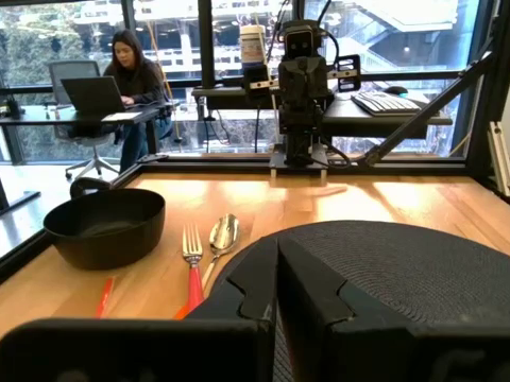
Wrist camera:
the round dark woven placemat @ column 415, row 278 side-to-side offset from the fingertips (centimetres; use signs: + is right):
19.4
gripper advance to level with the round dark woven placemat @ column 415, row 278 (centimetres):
24.2
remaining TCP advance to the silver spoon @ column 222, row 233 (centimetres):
35.1
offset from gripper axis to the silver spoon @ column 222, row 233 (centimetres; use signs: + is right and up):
[-3.5, -16.8]
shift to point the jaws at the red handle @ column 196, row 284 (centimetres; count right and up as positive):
[-6.1, -18.1]
